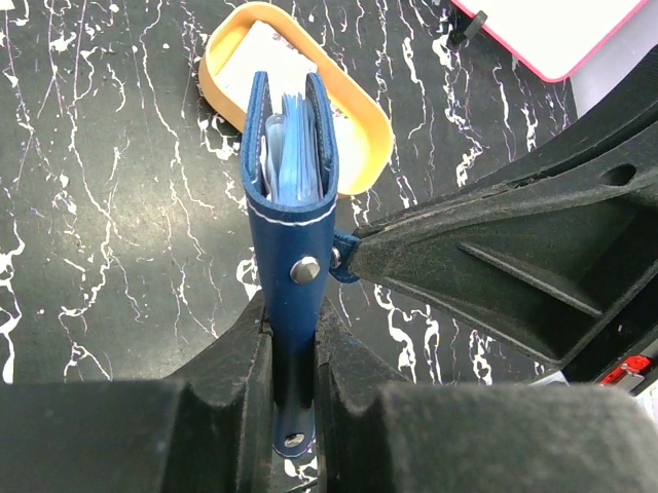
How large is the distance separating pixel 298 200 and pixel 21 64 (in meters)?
0.356

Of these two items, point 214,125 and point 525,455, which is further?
point 214,125

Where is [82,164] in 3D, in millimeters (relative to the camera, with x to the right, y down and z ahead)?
(-195, -65, 339)

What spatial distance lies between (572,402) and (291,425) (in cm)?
10.7

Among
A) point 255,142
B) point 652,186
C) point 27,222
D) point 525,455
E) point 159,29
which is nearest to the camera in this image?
point 525,455

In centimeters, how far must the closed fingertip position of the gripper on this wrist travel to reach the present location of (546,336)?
8.8

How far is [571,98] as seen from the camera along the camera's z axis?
652mm

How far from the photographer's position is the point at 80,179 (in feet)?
1.107

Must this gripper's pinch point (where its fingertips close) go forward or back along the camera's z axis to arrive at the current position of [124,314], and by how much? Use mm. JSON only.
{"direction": "forward", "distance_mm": 197}

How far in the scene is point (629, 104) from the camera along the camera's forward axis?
14.1 cm

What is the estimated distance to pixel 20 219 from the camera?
1.034 ft

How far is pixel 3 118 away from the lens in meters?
0.315

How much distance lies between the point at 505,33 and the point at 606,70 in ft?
0.669

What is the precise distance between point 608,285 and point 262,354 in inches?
4.47

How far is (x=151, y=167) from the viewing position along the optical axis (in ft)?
1.197

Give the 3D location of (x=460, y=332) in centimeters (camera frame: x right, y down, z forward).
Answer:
(14.9, 9.8, 51.6)

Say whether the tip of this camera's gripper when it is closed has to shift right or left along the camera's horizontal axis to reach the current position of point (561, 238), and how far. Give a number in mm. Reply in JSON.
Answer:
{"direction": "right", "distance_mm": 85}

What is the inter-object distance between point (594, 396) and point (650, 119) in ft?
0.446

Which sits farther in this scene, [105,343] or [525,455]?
[105,343]

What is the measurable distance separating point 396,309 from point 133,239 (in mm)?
271

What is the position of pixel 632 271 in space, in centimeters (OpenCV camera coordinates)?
(9.1, 0.8, 13.7)

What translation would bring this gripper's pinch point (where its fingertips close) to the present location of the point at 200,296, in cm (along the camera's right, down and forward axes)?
(-9.9, 2.4, 22.8)

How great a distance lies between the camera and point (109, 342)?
338 millimetres

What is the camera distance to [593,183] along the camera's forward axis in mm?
129

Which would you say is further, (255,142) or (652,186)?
(652,186)

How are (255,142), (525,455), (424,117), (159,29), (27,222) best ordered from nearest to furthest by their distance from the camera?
(525,455) < (255,142) < (27,222) < (159,29) < (424,117)

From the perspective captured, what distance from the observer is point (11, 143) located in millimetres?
316
